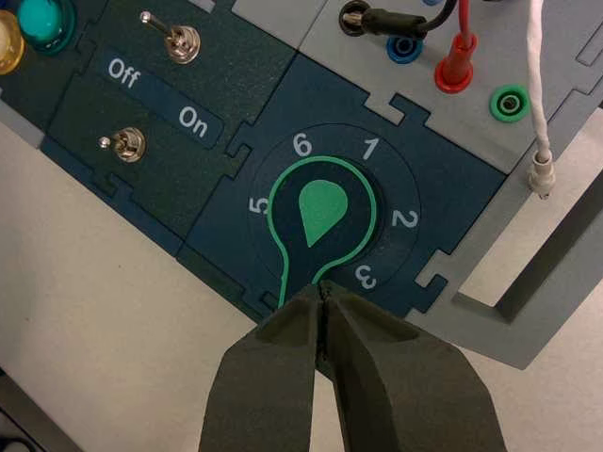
1. Tell me how far into the scene point (446, 332) sits, measured from the camera. No need to be exact. Write numbers in words.
Sixteen centimetres.
2. How much distance separates the camera from the grey handle @ (601, 201)? No need to be exact. Write numbers in words.
Fifteen centimetres.
3. For this image, is the camera closer to point (74, 111) or not, when compared with the knob @ (319, 212)?
No.
4. Please tell me whether point (497, 122) or point (51, 273) is farther from the camera.
Point (51, 273).
5. Say the depth of point (290, 283). No need to be exact. Write numbers in words.
Sixteen centimetres.
6. What's the depth of point (504, 30) in this frame? No need to be exact. Write numbers in words.
Fifteen centimetres.
7. depth from camera for point (316, 46)
No need to be exact. Write numbers in words.
Seventeen centimetres.
